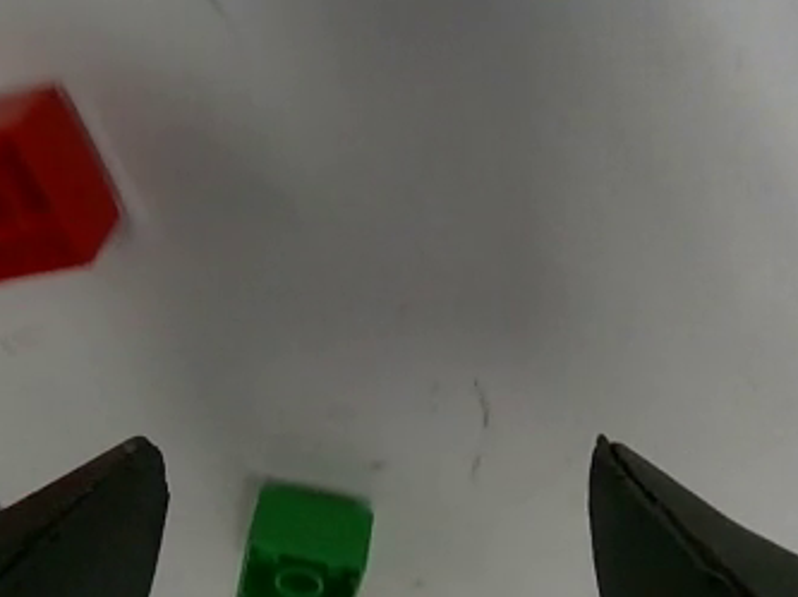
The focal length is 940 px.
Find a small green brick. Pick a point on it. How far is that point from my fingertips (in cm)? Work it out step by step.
Where the fingertips would meet: pixel (375, 456), depth ≈ 14.9 cm
Small green brick: pixel (310, 535), depth ≈ 25.0 cm
Forward = object depth − fingertip depth = 25.0 − 14.9 = 10.1 cm
Right of the fingertips ≈ -2.2 cm
Down from the fingertips ≈ 3.2 cm
Straight-line distance = √(forward² + right² + down²) = √(10.1² + (-2.2)² + 3.2²) = 10.8 cm
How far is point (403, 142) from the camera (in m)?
0.193
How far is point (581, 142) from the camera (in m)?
0.190
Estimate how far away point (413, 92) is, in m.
0.186
